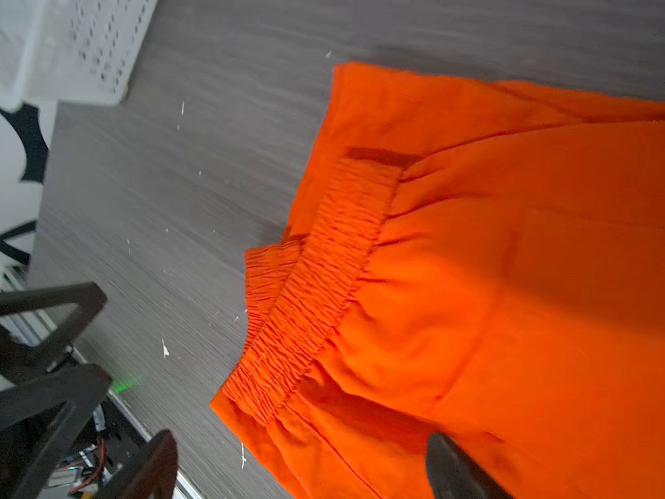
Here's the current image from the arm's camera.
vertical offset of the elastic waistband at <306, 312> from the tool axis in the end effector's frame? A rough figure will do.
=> down: 4 cm
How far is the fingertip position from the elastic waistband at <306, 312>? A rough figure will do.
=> 13 cm
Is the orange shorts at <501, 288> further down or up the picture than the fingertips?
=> up
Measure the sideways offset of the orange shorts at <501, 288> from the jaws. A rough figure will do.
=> right: 11 cm
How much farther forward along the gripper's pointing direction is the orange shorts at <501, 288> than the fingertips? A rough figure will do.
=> 8 cm
